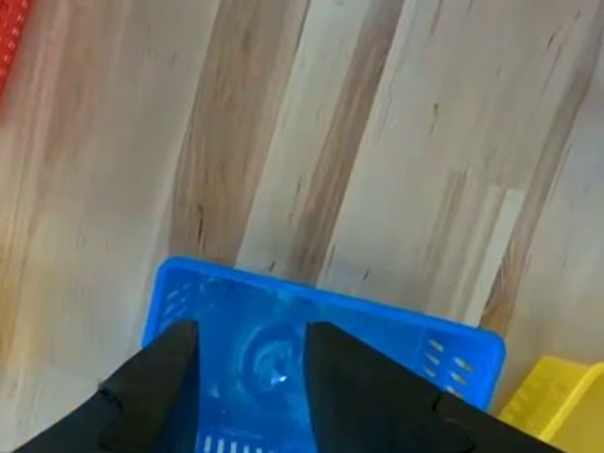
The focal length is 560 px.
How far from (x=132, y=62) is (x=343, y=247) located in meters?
0.146

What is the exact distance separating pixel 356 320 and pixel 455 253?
6.2 cm

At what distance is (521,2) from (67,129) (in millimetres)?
237

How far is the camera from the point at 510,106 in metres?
0.301

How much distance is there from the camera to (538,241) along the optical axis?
1.019ft

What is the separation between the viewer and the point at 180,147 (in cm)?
28.7

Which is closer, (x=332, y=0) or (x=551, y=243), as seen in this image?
(x=332, y=0)

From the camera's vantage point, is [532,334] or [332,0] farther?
[532,334]

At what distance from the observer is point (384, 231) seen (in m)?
0.302

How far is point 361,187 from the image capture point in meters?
0.299

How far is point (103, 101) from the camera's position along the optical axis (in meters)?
0.280

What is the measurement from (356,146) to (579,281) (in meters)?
0.137

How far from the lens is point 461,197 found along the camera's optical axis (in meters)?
0.304

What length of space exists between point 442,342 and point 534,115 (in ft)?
0.406

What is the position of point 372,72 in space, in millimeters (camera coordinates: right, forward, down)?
(34, 292, -77)

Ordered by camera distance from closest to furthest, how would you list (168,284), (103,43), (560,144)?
(168,284), (103,43), (560,144)

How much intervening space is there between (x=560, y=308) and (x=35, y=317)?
28.5 centimetres

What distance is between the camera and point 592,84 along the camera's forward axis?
0.996ft

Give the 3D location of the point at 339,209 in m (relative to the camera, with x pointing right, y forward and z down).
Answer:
(0.018, 0.299, -0.009)

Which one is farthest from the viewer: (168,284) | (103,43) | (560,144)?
(560,144)

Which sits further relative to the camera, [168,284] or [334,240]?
[334,240]

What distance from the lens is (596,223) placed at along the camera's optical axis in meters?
0.312

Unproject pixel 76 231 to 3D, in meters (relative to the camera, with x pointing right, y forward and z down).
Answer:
(-0.122, 0.286, 0.003)
